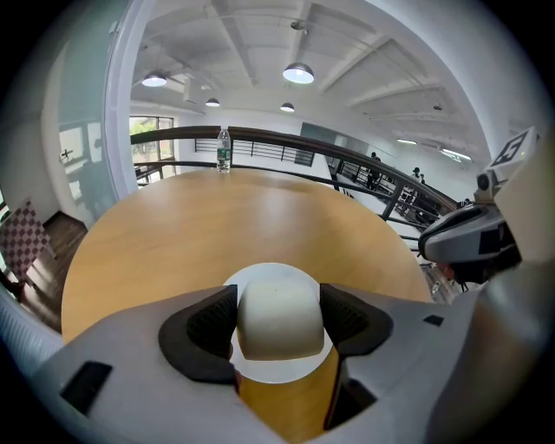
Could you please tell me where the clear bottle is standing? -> The clear bottle is standing on the far edge of the table, near the dark railing.
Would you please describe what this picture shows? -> A wide-angle view shows a gripper holding a cream-white rounded block above a white round plate on a wooden table, with a bottle and a railing in the background.
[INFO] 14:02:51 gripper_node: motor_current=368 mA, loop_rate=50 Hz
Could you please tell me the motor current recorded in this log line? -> 368 mA
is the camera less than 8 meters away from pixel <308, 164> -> Yep
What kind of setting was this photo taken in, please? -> A bright indoor space with white walls
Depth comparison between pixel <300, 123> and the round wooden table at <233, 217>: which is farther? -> pixel <300, 123>
